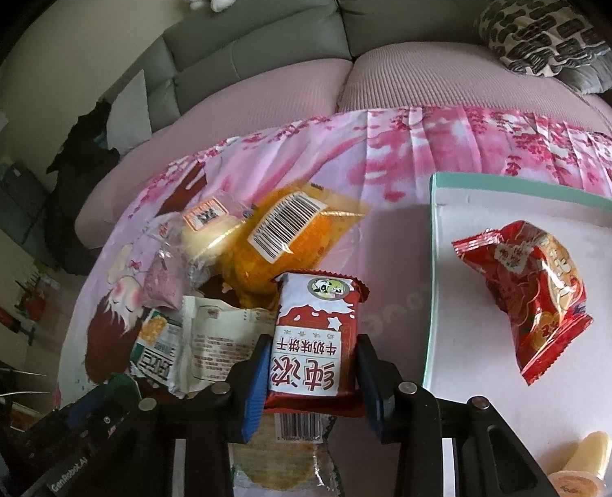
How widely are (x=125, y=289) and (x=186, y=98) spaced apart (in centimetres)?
102.0

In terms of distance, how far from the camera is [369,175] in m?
0.21

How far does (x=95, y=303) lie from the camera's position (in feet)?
0.87

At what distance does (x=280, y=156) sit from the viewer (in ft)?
0.92

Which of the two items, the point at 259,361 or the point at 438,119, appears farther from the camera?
the point at 438,119

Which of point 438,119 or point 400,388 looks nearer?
point 400,388

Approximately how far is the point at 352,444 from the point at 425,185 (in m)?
0.19

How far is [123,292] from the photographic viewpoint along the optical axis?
24.9 centimetres

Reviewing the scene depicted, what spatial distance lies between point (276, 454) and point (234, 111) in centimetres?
62.9

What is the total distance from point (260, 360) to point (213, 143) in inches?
18.02

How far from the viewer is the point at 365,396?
8.1 cm

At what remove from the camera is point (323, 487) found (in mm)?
85

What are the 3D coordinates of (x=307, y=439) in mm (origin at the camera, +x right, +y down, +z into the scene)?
(0, 94, 98)

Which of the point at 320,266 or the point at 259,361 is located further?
the point at 320,266

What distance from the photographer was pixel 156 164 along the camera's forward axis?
559 millimetres

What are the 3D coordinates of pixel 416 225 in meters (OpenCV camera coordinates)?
(0.079, -0.018, 0.167)

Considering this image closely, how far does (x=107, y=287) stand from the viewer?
270mm

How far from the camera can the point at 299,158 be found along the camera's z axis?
0.26 meters

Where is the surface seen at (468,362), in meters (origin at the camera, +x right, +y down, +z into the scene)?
(0.088, 0.059, 0.104)

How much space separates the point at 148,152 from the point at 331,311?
2.898ft

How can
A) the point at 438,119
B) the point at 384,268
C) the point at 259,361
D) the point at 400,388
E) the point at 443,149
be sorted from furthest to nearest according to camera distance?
the point at 438,119 > the point at 443,149 > the point at 384,268 > the point at 259,361 > the point at 400,388

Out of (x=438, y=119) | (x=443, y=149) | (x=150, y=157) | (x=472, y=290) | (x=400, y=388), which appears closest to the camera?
(x=400, y=388)

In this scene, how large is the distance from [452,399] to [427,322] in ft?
0.16
